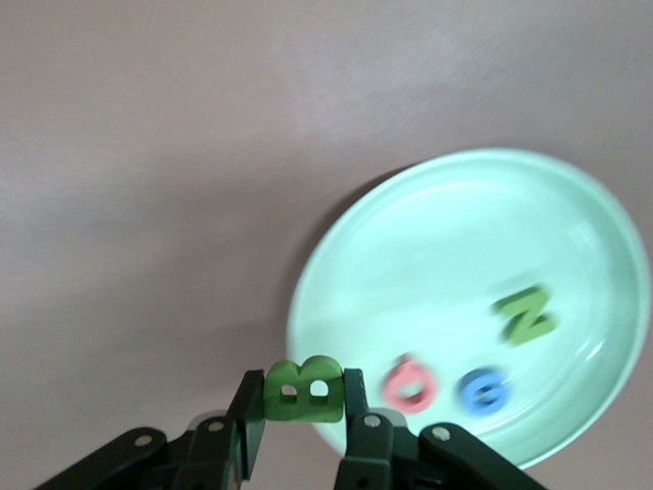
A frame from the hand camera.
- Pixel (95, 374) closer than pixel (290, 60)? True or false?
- False
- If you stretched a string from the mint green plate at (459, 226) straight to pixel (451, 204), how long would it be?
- 0.5 inches
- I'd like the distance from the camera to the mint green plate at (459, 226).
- 8.8 inches
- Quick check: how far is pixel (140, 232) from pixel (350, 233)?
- 4.5 inches
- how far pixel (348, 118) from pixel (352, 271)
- 3.3 inches
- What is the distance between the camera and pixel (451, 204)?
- 8.6 inches
